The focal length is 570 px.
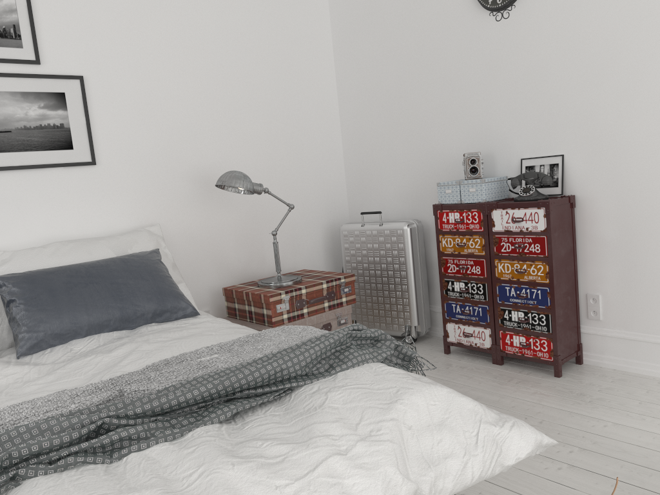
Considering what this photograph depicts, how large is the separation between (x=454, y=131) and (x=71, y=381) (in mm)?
2601

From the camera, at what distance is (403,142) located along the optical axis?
393cm

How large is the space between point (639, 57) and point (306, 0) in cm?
234

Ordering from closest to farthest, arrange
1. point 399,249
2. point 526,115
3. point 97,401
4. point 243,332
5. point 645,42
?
point 97,401 → point 243,332 → point 645,42 → point 526,115 → point 399,249

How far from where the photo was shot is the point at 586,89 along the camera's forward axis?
9.64 ft

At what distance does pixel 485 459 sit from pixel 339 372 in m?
0.50

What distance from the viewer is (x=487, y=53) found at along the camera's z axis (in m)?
3.34

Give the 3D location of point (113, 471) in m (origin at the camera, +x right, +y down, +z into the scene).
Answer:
(-0.52, 0.53, 1.36)

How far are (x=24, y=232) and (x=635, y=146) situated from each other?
313 cm

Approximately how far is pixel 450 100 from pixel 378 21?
0.84 meters

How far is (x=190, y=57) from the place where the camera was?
3560mm

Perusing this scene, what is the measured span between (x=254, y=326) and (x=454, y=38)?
2104 millimetres

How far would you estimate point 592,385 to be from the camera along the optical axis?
9.38ft

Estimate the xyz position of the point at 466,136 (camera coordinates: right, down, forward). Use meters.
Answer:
(0.85, -0.68, 3.53)

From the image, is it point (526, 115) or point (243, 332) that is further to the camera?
point (526, 115)

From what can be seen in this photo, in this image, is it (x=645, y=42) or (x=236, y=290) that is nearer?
(x=645, y=42)

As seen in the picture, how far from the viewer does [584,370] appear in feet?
10.1

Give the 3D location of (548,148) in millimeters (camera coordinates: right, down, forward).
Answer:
(1204, -544, 3144)

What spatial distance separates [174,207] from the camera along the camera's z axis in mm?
3519

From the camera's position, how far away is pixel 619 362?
302 cm

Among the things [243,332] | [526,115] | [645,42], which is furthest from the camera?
[526,115]

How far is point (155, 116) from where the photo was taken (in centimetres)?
342
